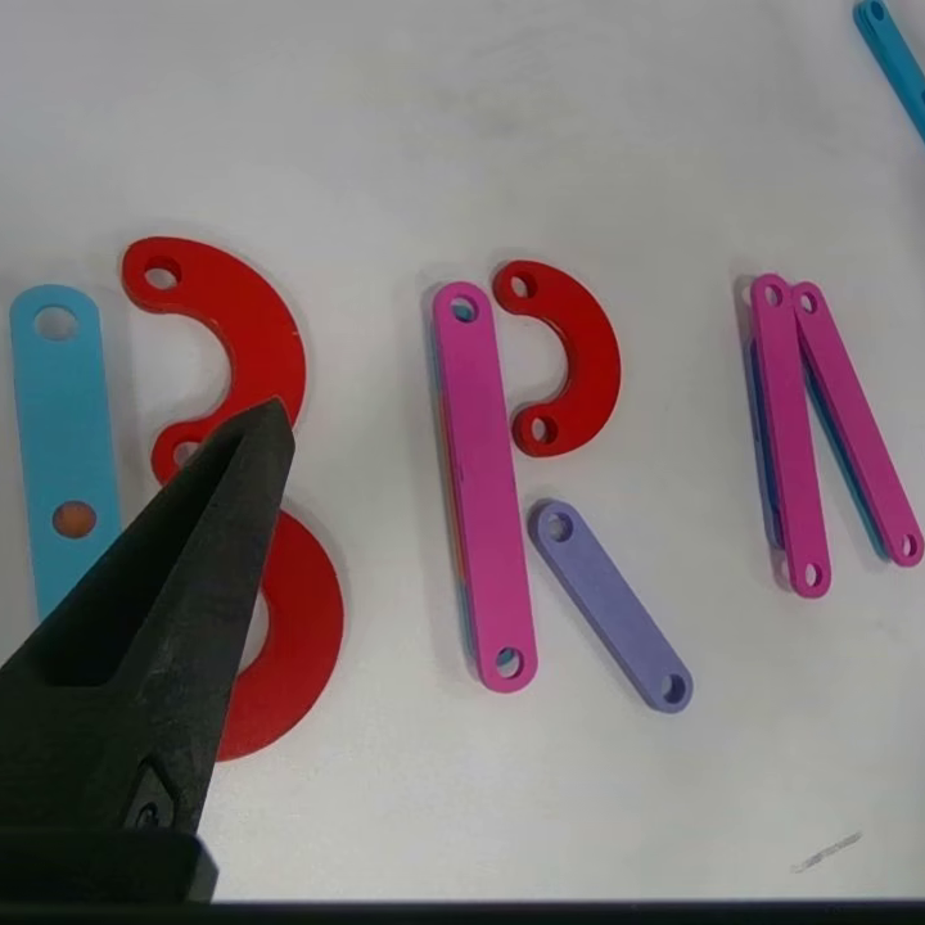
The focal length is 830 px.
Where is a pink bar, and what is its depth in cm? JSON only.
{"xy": [470, 364], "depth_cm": 26.7}
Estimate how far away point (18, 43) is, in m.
0.228
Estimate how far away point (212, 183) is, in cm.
24.7
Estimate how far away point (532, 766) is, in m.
0.268
